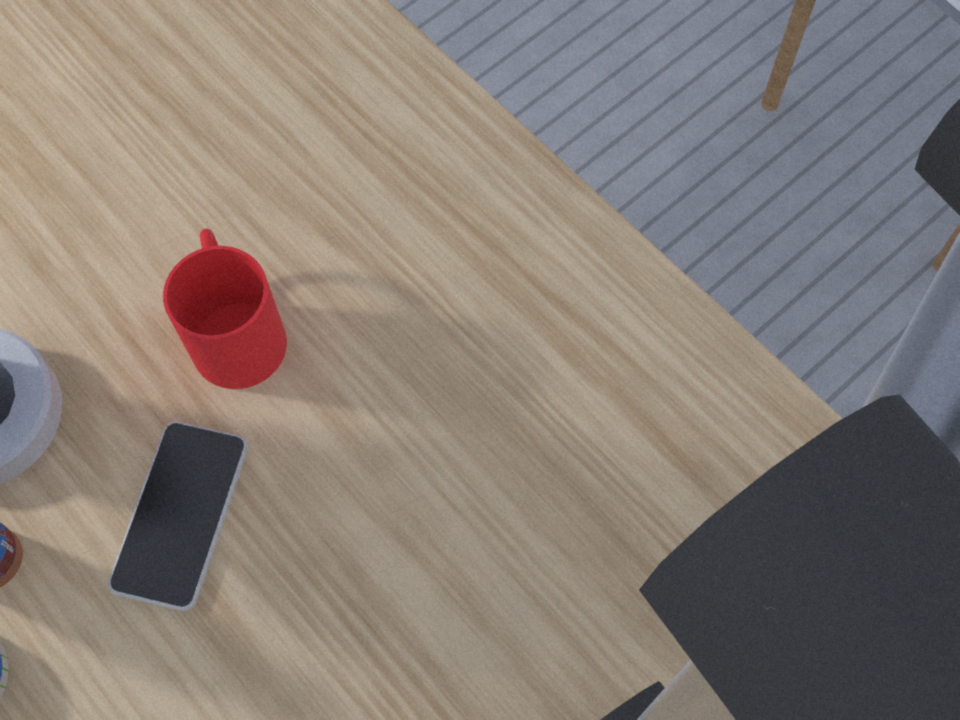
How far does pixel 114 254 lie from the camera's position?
3.458 ft

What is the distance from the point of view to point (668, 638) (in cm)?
91.9

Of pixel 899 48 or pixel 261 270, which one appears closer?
pixel 261 270

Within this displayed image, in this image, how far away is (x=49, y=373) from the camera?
977mm

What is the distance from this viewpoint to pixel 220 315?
1.02 meters

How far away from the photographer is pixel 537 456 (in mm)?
977

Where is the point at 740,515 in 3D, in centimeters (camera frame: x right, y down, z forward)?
(7.3, 4.3, 34.5)

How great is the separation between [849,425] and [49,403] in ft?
2.48

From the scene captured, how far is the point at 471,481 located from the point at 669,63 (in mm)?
1275

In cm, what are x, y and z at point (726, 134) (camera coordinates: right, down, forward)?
(39.7, -36.3, 199.7)

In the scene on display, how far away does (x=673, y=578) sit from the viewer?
0.36 m

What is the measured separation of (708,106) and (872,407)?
1.74 meters

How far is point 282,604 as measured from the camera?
93.1 cm

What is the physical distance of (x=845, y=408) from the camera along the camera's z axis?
1.80 m

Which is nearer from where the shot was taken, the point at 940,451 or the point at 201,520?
the point at 940,451

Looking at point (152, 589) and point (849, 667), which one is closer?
point (849, 667)

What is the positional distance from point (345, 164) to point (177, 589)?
1.294 feet
